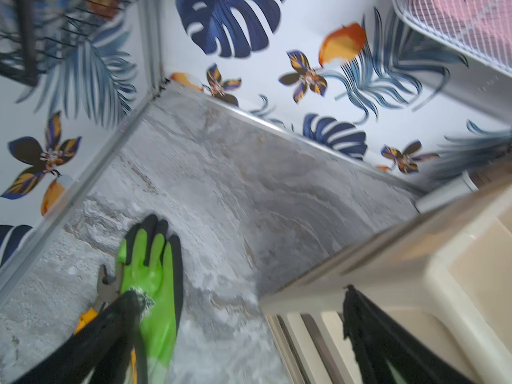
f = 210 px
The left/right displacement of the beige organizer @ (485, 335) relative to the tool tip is 121mm to the right.
